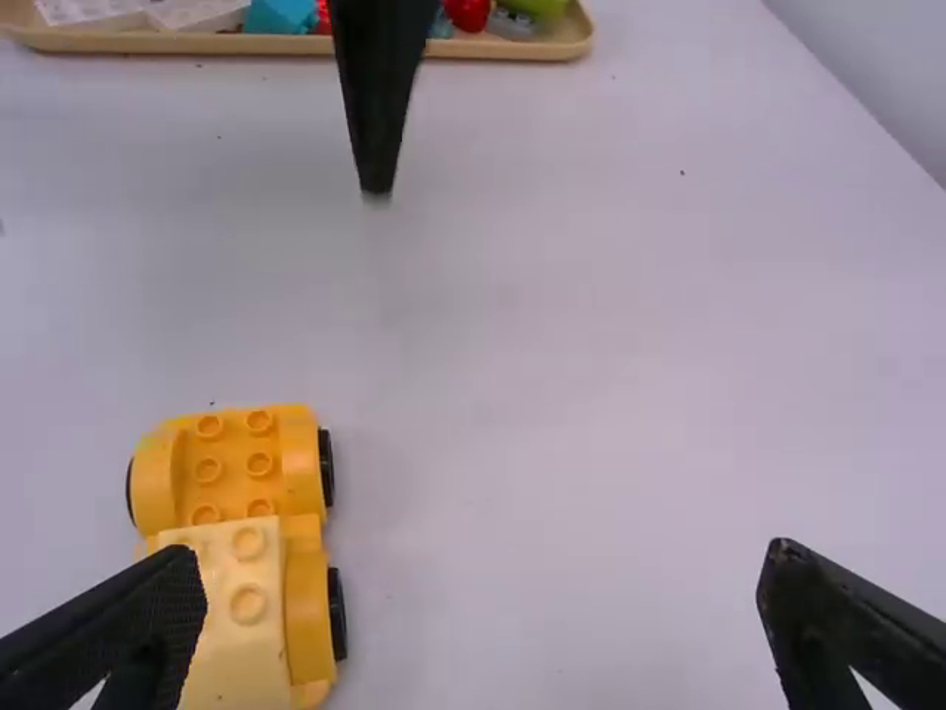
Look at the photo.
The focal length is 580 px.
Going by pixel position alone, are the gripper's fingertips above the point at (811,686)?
Yes.
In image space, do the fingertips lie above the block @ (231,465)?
No.
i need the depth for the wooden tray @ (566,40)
0.412m.
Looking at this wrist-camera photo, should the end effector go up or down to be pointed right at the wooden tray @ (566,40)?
Up.
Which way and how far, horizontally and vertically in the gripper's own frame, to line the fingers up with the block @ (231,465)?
0.080m to the left, then 0.038m down.
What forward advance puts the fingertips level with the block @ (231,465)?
0.082m.
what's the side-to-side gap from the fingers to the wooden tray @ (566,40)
0.063m to the right.
